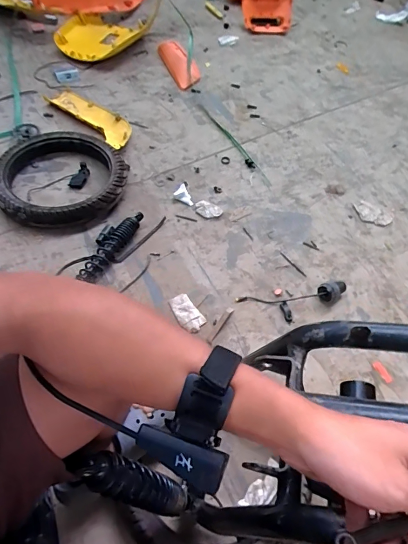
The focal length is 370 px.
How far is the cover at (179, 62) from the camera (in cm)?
141.4
